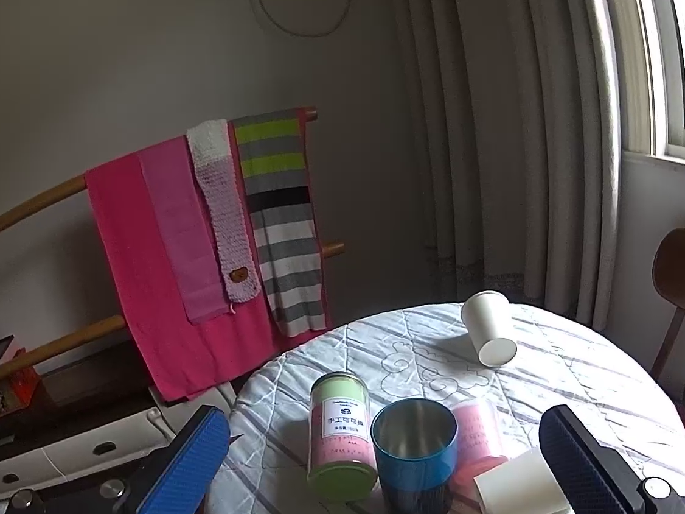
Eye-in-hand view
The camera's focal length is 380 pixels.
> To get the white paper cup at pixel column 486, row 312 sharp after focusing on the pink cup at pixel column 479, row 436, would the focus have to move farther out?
yes
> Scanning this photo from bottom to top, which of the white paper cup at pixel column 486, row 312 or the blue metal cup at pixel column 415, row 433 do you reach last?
the white paper cup
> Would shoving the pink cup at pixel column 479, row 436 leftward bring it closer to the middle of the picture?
yes
